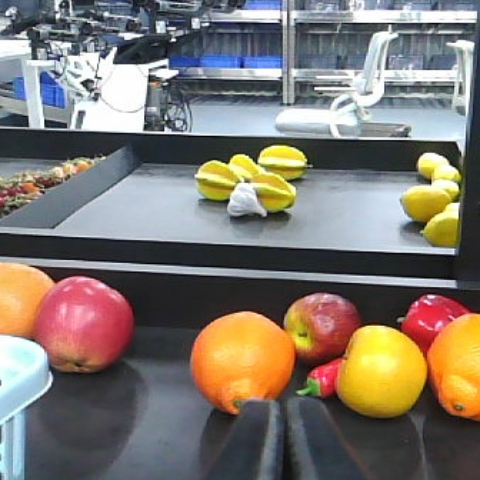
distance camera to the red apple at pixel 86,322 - 67.2 cm
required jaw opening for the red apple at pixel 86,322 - 9.0 cm
